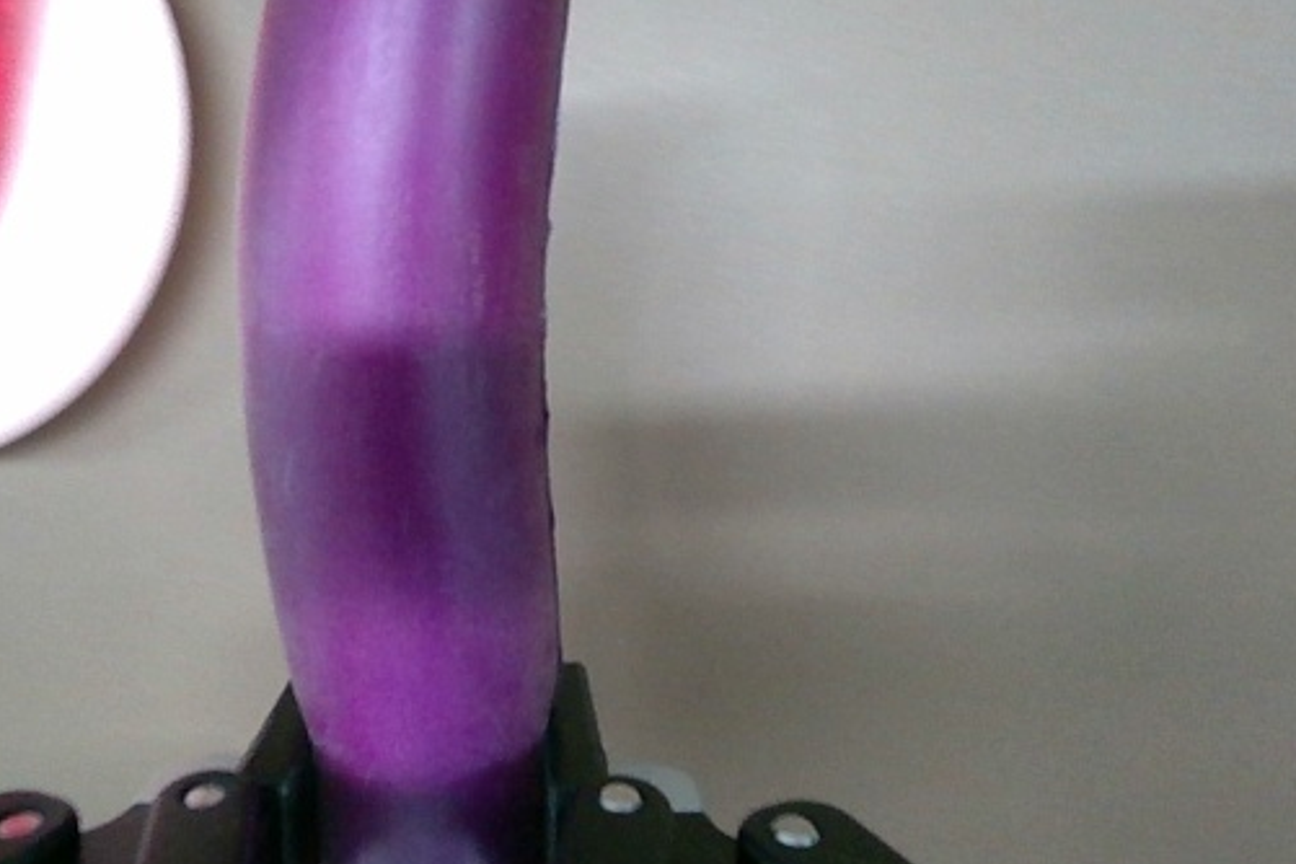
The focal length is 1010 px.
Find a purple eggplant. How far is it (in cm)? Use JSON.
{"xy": [417, 14], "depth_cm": 8.5}
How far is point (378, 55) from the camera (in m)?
0.09
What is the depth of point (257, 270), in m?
0.10
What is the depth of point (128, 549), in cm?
30.9
